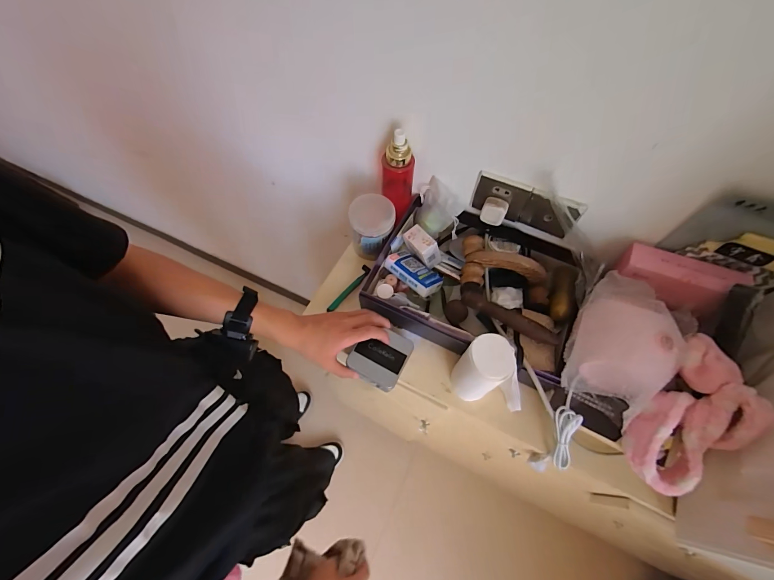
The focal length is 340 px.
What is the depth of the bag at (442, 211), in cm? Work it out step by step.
Edge pixels: (420, 189), (455, 220)
Physical size ~ 8.9 cm
Size in the image = sqrt((455 - 420)**2 + (220 - 189)**2) = 47 px
Depth = focal length * physical size / size in the image = 340 * 8.9 / 47 = 64.4 cm
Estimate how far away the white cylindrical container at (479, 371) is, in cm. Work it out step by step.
Edge pixels: (451, 389), (510, 344)
Physical size ~ 11.0 cm
Size in the image = sqrt((510 - 451)**2 + (389 - 344)**2) = 74 px
Depth = focal length * physical size / size in the image = 340 * 11.0 / 74 = 50.5 cm
